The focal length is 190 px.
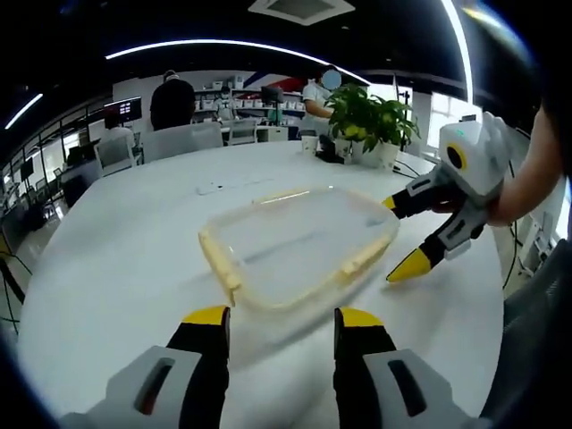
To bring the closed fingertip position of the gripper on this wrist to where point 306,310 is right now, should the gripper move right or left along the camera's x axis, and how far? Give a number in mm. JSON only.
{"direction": "right", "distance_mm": 24}

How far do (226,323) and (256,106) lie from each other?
5.66m

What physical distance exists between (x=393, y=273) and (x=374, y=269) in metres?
0.04

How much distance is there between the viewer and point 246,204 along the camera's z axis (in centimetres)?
34.3

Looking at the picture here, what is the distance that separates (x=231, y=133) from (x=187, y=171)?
246.3 cm

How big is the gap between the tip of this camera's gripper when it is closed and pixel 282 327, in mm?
45

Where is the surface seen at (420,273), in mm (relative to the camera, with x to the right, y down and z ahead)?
(132, 49, 141)

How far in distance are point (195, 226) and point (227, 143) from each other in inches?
109.94

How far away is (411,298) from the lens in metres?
0.16

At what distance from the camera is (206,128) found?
34.01 inches

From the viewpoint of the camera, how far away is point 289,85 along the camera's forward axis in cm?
494.2

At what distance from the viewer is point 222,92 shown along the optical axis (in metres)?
4.19

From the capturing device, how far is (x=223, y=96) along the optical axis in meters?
4.09

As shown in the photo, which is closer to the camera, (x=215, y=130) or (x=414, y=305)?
(x=414, y=305)

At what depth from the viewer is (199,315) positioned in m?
0.09

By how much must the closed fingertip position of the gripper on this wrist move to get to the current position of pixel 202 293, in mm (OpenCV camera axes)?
(-78, 22, 45)

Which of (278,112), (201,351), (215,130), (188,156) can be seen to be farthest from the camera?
(278,112)

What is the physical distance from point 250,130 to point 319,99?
5.715 ft

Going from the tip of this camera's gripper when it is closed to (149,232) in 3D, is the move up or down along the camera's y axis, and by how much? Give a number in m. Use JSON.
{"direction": "up", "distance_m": 0.033}

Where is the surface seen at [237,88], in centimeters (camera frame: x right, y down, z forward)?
(-136.6, -403.1, 454.8)

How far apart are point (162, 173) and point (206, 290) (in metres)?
0.53

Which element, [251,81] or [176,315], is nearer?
[176,315]

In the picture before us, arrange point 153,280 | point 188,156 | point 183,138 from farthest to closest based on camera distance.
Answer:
point 183,138, point 188,156, point 153,280

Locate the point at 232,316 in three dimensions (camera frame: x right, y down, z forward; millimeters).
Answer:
(-45, 85, 150)

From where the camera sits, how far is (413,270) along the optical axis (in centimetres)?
14.5

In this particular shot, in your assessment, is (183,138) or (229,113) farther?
(229,113)

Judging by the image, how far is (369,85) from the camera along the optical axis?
4569 millimetres
